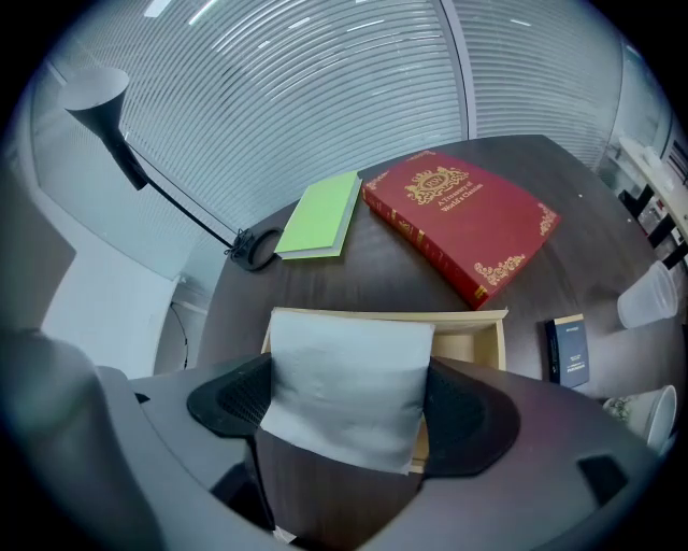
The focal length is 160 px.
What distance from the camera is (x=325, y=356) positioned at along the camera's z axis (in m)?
0.073

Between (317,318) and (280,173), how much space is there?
633 millimetres

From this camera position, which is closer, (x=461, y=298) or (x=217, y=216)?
(x=461, y=298)

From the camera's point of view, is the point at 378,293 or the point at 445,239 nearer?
the point at 445,239

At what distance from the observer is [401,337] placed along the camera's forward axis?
0.069 m

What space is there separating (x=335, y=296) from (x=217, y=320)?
39.3 cm

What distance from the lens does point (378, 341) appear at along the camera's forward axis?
0.071 meters

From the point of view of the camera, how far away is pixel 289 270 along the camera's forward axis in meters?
0.335

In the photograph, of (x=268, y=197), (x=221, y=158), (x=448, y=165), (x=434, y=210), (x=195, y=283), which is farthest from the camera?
(x=195, y=283)

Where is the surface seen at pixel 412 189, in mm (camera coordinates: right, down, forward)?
(103, -132, 217)

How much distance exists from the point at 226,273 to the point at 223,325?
20.7 cm

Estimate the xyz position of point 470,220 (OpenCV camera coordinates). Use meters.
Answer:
(0.148, -0.067, 0.157)

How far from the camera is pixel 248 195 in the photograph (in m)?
0.575

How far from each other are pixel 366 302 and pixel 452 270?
0.119 metres

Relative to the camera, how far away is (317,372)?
7.3 cm

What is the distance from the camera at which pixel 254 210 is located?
0.642 meters

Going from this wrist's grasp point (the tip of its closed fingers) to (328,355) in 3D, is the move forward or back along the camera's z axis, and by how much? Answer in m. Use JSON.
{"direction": "back", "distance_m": 0.034}

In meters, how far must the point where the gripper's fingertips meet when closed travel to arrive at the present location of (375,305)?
0.124

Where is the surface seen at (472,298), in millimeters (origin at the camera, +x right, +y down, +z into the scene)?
(136, 23, 145)

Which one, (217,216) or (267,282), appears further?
(217,216)

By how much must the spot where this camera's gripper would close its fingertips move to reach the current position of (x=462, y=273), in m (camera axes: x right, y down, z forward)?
(0.127, -0.056, 0.036)

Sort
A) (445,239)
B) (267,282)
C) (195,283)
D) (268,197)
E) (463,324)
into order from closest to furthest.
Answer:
(463,324) < (445,239) < (267,282) < (268,197) < (195,283)

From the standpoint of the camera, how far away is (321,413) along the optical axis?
0.071 metres

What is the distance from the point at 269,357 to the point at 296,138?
601 millimetres

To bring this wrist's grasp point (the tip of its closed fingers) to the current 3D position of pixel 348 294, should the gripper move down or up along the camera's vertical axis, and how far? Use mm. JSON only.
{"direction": "up", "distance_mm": 27}

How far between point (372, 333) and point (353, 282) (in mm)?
181

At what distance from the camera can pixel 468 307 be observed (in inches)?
6.39
